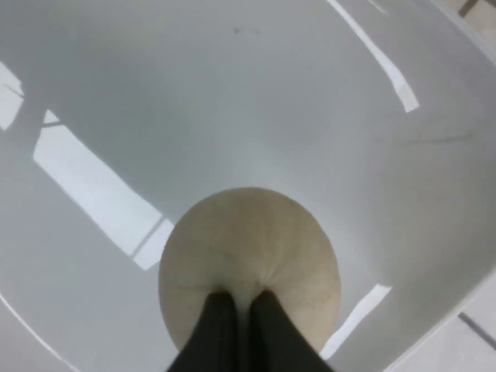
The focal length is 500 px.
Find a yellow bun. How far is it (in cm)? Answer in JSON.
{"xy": [247, 247], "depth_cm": 11.7}
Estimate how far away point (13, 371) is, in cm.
26.7
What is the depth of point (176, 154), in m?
0.204
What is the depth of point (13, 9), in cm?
22.0
